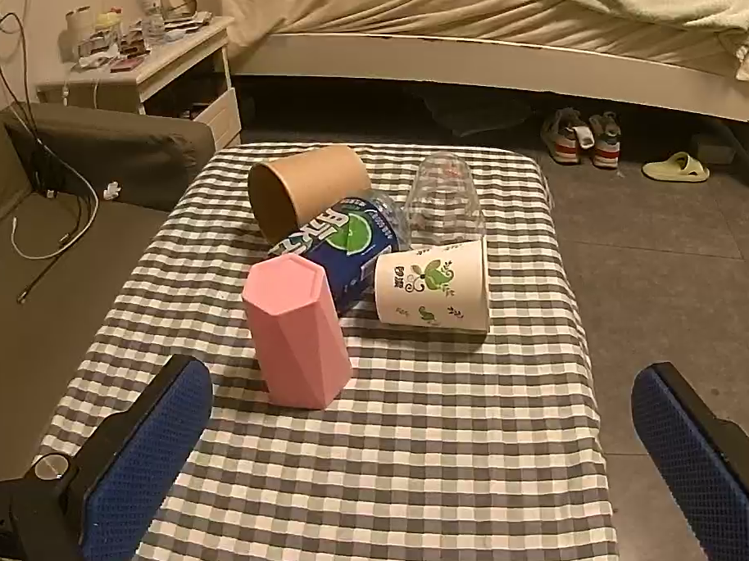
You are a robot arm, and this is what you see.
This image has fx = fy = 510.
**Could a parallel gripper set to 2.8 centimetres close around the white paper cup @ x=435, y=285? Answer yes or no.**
No

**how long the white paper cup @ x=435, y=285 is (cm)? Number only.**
8.0

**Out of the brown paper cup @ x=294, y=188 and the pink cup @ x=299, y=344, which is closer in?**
pink cup

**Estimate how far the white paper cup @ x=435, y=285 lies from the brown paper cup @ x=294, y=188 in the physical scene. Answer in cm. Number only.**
14.5

